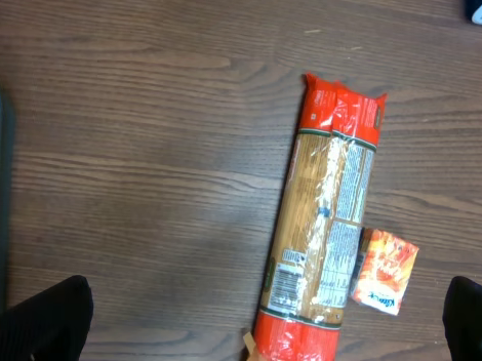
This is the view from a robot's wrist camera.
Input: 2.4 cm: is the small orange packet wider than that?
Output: Yes
